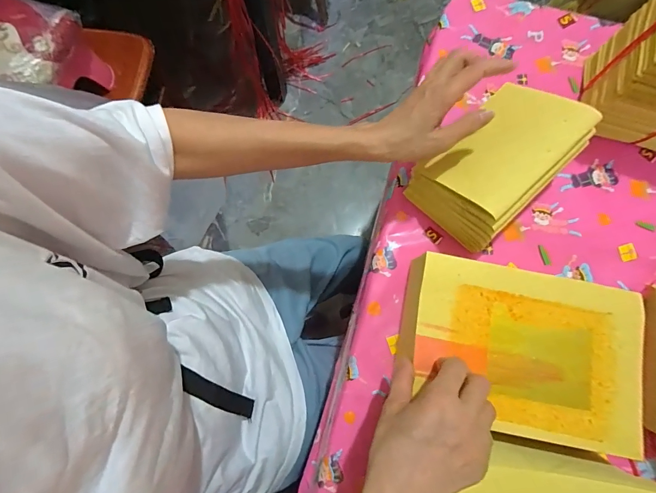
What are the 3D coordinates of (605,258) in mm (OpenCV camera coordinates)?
(347, 15, 437)

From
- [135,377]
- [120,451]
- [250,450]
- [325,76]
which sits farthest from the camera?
[325,76]

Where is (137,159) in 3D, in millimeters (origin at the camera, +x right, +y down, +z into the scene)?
(-158, -72, 290)

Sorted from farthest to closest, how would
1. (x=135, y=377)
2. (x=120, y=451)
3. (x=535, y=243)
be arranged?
(x=535, y=243) → (x=135, y=377) → (x=120, y=451)

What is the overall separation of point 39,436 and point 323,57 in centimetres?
142.5

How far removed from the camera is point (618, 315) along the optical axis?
35.6 cm

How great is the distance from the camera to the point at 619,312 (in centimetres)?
35.6

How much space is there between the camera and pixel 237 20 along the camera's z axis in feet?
3.085

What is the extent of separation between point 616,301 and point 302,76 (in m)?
1.229

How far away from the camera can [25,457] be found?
0.543ft

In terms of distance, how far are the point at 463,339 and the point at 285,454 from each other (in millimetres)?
329

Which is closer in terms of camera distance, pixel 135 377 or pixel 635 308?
pixel 135 377

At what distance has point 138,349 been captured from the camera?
0.263 metres

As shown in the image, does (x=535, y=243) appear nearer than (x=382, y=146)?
No

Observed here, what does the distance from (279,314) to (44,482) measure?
43.7 cm

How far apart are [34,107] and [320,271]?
0.505m

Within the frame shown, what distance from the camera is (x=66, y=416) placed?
193mm

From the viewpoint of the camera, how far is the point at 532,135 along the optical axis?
36.9 centimetres

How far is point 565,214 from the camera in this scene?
44.4 centimetres

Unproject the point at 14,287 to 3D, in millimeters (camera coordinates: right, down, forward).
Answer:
(-179, 23, 199)

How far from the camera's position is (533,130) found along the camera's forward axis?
1.219ft

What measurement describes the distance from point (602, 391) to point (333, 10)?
5.042 ft

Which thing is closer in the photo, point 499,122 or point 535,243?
point 499,122
